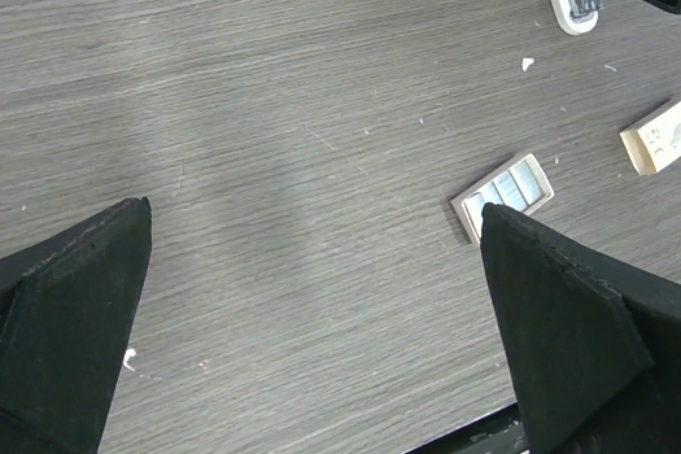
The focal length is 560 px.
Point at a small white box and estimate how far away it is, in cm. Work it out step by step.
Pixel: (669, 131)
Opposite edges: (651, 113), (679, 157)
Apparent span = √((679 - 651)² + (157 - 113)²) = 52 px
True span ≈ 3.4 cm
Depth = focal length · true span / apparent span = 560 · 3.4 / 52 = 36.6 cm
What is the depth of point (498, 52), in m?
0.341
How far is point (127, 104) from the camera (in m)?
0.274
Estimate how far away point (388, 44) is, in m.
0.319
